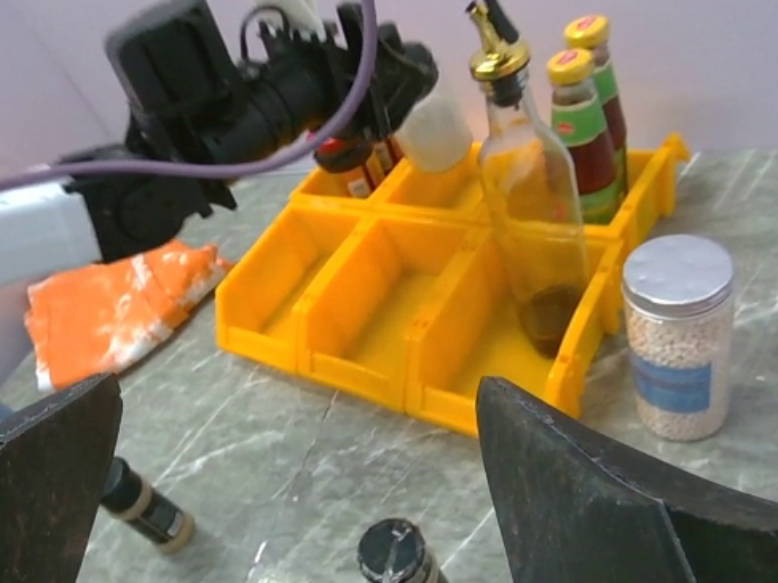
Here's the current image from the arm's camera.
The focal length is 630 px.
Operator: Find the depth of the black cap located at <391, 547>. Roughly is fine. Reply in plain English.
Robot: Its depth is about 36 centimeters.
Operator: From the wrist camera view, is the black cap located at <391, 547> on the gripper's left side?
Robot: No.
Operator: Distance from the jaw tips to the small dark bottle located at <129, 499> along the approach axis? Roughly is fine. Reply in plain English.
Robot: Looks like 12 centimeters.
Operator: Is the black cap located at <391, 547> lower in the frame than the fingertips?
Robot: Yes.
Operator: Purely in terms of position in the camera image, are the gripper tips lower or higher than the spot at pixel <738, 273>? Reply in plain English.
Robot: In the camera image, the gripper tips appear lower than the spot at pixel <738, 273>.
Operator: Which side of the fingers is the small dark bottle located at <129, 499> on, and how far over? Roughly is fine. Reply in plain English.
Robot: Roughly 15 centimeters left for the small dark bottle located at <129, 499>.
